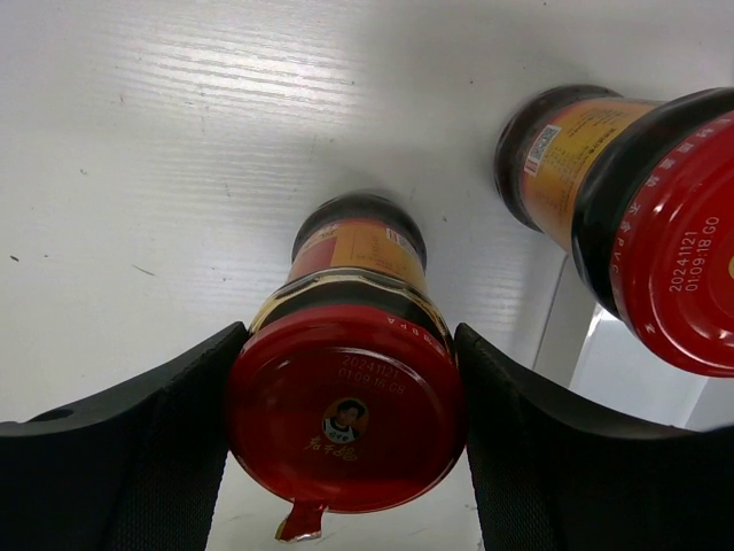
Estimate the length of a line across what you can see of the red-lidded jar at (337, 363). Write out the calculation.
Real span ≈ 6.2 cm
Edge pixels: (226, 395), (449, 332)
Span in the image = √((449 - 226)² + (395 - 332)²) = 232 px
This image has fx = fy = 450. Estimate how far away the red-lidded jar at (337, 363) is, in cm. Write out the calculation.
Depth = focal length · real span / span in the image = 450 · 6.2 / 232 = 12.0 cm
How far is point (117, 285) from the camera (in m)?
0.250
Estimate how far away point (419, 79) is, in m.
0.205
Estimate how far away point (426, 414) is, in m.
0.111
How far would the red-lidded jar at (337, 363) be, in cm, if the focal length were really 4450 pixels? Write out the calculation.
Depth = focal length · real span / span in the image = 4450 · 6.2 / 232 = 118.9 cm
